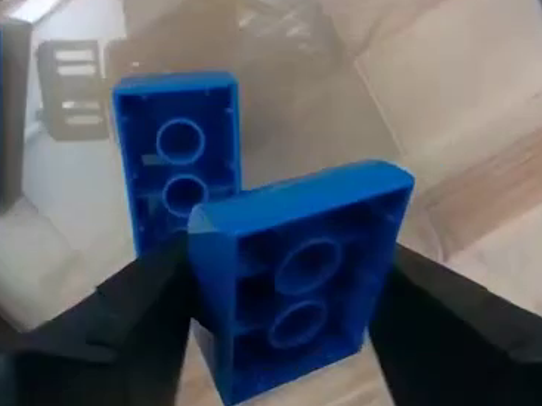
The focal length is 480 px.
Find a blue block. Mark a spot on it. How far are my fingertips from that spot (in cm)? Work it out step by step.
Where the fingertips would meet: pixel (276, 249), depth ≈ 11.0 cm
Blue block: pixel (176, 108), depth ≈ 12.1 cm
Forward = object depth − fingertip depth = 12.1 − 11.0 = 1.1 cm
Right of the fingertips ≈ -2.4 cm
Down from the fingertips ≈ -3.3 cm
Total distance = √(forward² + right² + down²) = √(1.1² + (-2.4)² + (-3.3)²) = 4.2 cm
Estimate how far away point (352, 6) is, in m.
0.142
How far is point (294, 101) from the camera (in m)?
0.150
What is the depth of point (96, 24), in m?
0.135
